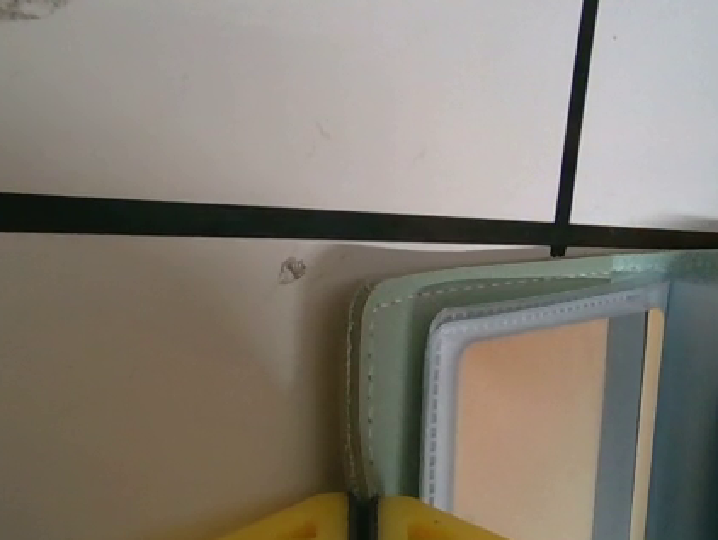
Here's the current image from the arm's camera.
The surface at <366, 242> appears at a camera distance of 9.3 cm.
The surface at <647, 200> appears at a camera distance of 12.7 cm.
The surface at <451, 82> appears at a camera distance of 9.6 cm.
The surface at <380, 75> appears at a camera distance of 9.0 cm.
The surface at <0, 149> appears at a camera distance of 6.6 cm.
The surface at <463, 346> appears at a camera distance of 9.6 cm.
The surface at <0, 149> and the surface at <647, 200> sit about 10.9 cm from each other.
